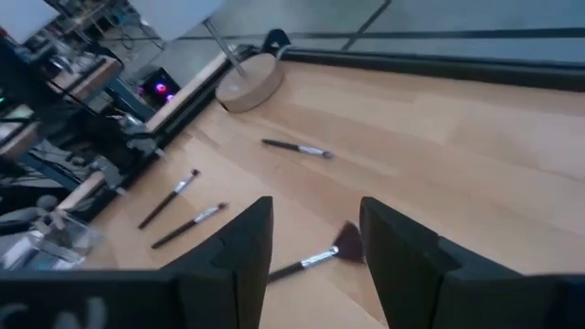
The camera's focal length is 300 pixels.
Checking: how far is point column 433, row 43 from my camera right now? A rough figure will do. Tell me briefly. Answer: Along the camera's viewing axis, point column 433, row 43 is 175 cm out.
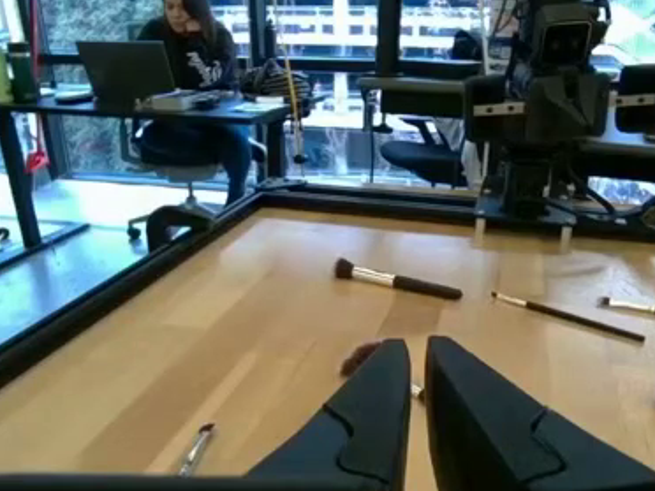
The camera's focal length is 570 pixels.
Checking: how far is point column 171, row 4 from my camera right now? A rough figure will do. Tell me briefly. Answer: Along the camera's viewing axis, point column 171, row 4 is 330 cm out.
